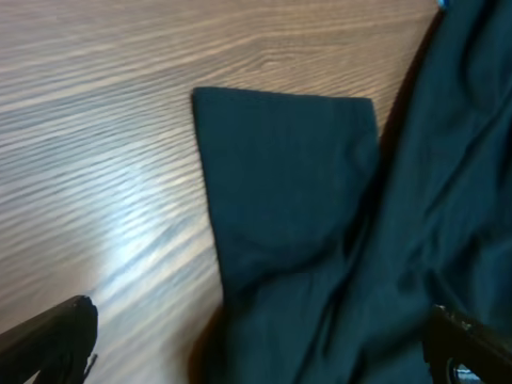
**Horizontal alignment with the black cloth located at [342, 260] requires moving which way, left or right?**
From what I can see, right.

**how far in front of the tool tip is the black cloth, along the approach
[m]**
It's 0.150 meters.

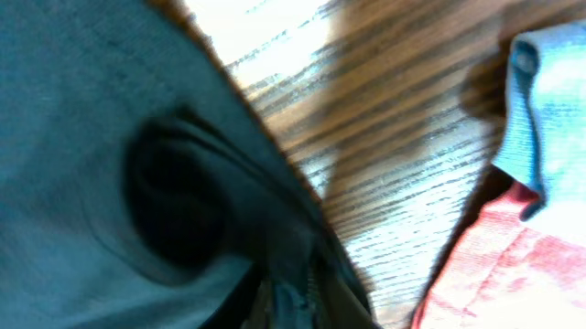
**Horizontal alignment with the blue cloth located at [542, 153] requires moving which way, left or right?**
From what I can see, right.

